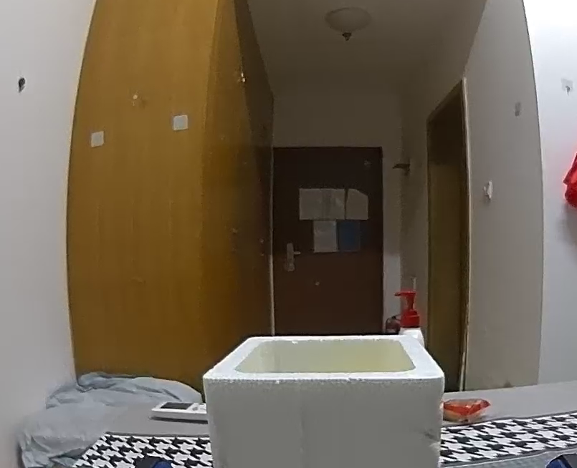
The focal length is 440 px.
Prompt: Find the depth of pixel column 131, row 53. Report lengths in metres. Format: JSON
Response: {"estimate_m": 1.70}

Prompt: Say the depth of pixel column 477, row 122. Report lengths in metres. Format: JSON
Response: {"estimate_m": 2.15}

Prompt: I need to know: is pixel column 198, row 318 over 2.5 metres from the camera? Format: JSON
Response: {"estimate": false}

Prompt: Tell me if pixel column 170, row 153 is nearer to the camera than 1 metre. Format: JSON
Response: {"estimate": false}

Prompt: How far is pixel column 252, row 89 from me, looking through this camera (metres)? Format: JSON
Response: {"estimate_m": 2.89}

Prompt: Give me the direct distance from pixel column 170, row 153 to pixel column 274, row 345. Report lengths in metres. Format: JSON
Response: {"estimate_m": 1.35}

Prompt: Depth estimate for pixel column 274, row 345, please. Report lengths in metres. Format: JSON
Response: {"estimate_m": 0.46}

